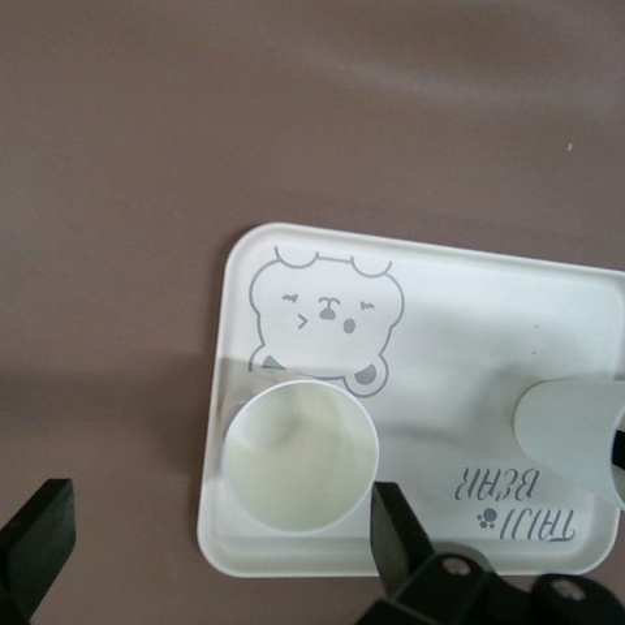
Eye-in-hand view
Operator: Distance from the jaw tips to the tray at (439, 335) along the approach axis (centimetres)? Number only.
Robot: 17.6
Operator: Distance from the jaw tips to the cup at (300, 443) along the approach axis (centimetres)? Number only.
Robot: 14.9
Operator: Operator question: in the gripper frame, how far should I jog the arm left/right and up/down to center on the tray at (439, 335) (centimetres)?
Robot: 13.4 right / 3.6 up
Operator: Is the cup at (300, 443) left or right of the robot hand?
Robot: right
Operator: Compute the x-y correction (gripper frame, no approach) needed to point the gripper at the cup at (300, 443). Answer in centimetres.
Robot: 3.9 right / 2.9 down
